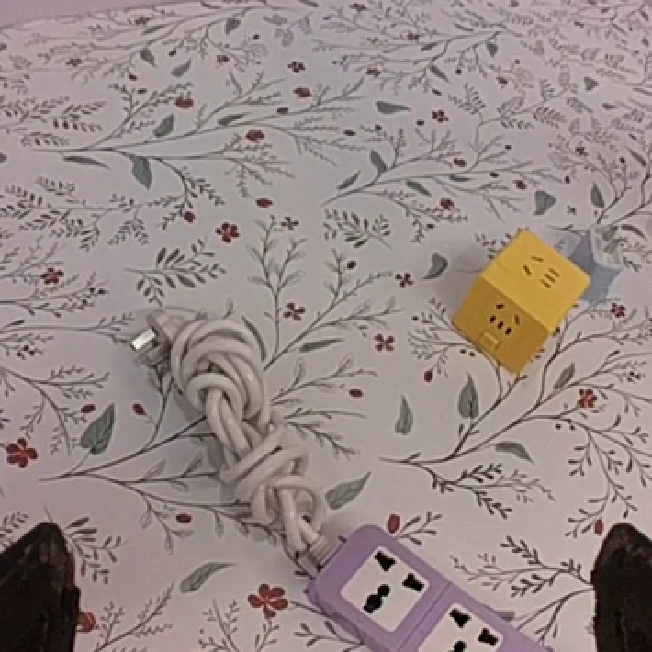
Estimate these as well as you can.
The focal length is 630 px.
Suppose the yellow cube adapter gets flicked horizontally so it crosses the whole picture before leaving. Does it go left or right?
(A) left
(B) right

(A) left

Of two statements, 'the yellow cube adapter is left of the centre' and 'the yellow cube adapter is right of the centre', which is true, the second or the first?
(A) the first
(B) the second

(B) the second

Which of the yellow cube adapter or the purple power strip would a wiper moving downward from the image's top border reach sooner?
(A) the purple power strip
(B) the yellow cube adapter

(B) the yellow cube adapter

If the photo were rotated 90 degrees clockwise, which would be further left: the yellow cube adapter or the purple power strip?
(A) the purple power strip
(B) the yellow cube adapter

(A) the purple power strip

